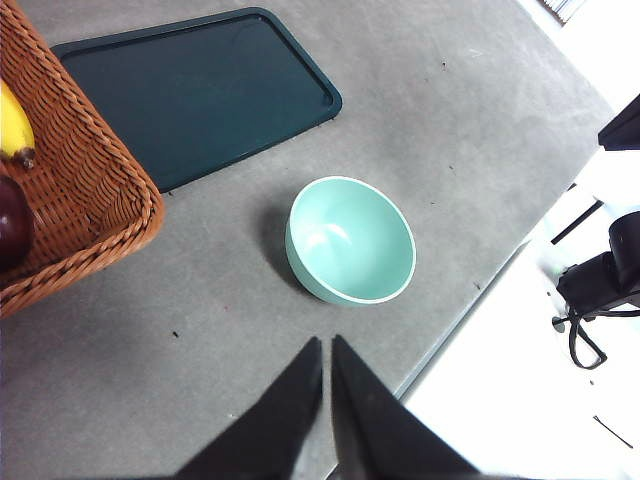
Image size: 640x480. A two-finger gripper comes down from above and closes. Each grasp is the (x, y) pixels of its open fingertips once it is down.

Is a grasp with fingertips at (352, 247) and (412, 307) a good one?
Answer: Yes

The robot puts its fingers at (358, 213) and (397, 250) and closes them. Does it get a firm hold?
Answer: No

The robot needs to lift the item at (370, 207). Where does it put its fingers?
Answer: [[349, 250], [417, 287]]

